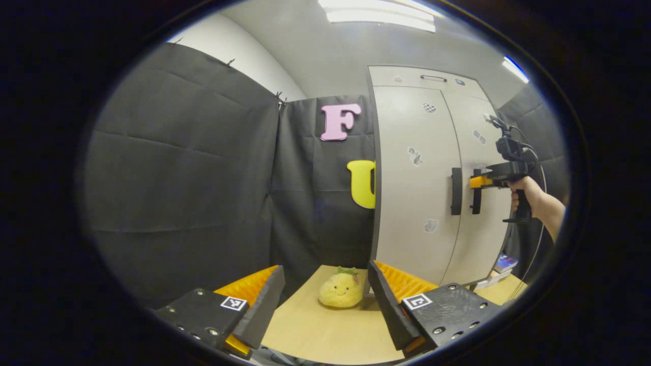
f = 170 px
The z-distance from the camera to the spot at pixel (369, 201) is 88.3 cm.
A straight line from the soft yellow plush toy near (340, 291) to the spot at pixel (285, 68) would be 305.4 cm long.
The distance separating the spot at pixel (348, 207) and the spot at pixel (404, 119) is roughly 64.8 cm.
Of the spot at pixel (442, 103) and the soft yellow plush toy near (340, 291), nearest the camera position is the spot at pixel (442, 103).
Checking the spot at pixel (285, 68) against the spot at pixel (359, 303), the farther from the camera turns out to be the spot at pixel (285, 68).
